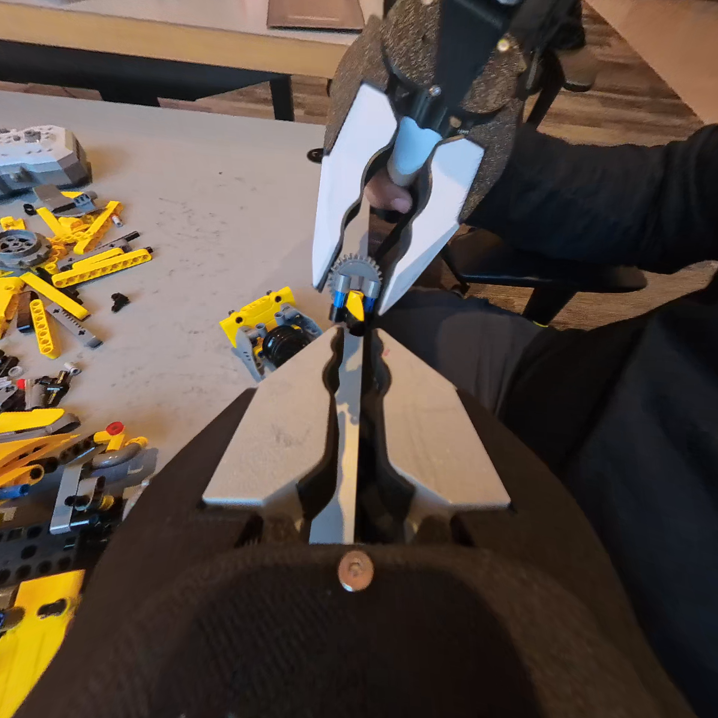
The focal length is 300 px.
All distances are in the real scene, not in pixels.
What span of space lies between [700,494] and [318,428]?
0.708ft

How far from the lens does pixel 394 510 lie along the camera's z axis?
75 mm

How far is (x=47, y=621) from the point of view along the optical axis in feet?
0.405

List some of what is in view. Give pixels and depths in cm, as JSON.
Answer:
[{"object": "black wheel", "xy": [286, 346], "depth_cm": 21.2}, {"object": "chair", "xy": [544, 272], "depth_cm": 35.6}, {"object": "gear assembly", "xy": [354, 280], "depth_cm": 15.6}]

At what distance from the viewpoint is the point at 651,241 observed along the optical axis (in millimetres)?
299

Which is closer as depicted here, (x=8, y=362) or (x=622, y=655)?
(x=622, y=655)

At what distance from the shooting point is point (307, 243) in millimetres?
298

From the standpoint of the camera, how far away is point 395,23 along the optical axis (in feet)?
0.480

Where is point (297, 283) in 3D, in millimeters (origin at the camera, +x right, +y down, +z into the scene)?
(-56, -69, 273)

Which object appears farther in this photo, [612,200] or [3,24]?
[3,24]

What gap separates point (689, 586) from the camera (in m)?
0.156

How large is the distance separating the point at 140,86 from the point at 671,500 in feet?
2.301

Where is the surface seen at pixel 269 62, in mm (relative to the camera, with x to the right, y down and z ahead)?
(-107, -350, 356)

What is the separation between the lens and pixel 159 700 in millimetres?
38

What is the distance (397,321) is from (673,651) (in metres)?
0.311

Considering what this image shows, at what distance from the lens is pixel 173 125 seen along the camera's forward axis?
1.257 feet

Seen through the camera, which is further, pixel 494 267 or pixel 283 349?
pixel 494 267

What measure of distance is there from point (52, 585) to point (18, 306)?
21.5cm
